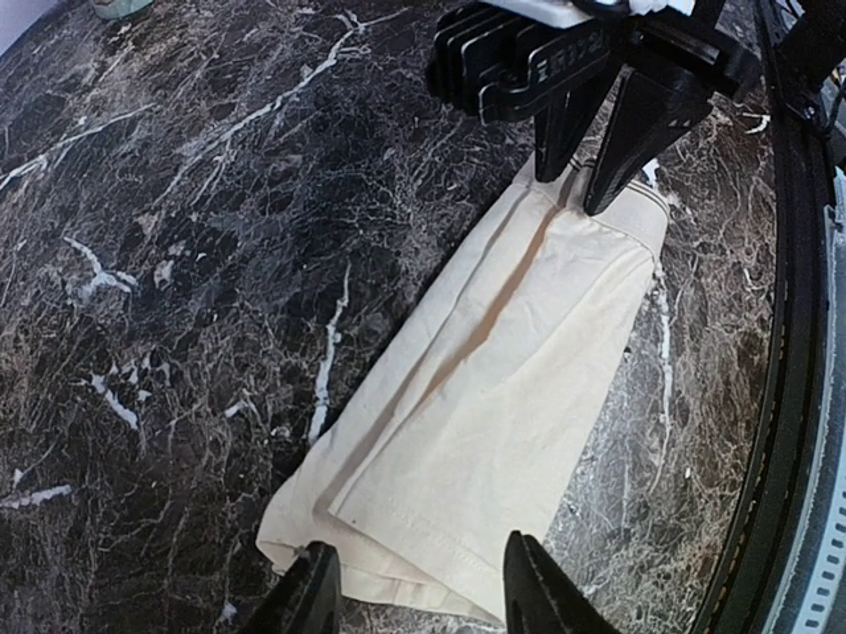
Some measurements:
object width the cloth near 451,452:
9.6 cm
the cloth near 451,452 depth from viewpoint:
17.2 cm
